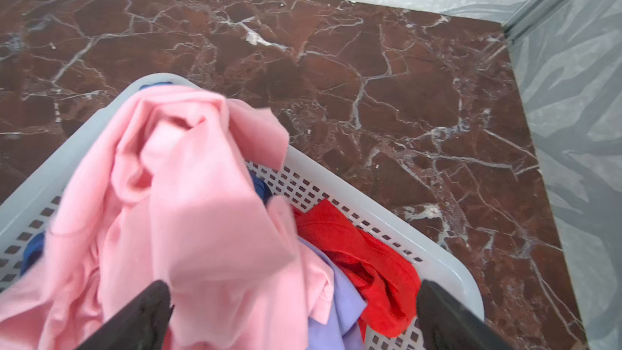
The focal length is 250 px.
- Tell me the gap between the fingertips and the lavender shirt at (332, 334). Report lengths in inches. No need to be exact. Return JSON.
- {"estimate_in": 4}
